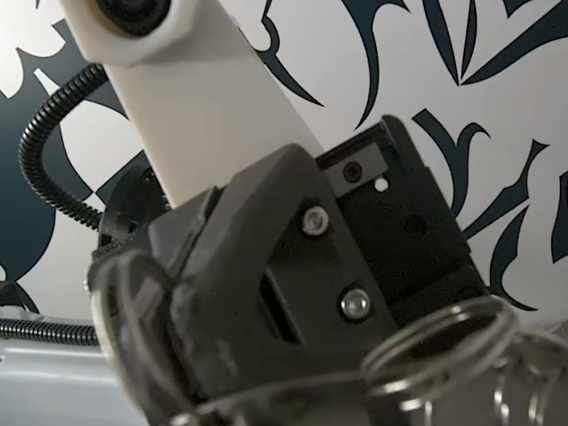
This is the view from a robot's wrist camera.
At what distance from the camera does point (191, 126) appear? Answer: Approx. 15.3 cm
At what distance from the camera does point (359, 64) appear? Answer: Approx. 60.7 cm
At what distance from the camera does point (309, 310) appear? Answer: Approx. 12.9 cm
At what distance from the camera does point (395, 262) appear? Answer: Approx. 15.2 cm
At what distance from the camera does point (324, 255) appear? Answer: Approx. 13.1 cm
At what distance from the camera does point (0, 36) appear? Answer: Approx. 64.0 cm
